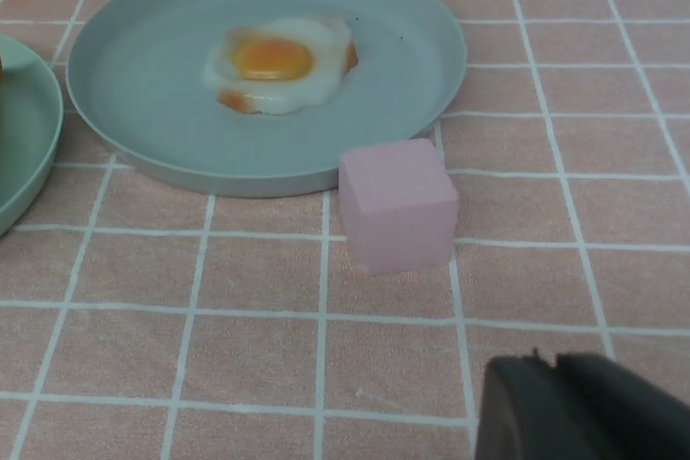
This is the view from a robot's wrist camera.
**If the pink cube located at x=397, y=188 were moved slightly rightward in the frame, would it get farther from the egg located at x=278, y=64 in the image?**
yes

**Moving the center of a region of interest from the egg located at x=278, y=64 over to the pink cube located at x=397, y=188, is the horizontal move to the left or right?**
right

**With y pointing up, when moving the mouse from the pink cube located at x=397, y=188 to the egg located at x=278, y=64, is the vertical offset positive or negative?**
positive

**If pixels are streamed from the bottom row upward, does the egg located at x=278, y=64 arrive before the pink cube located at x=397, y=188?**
no

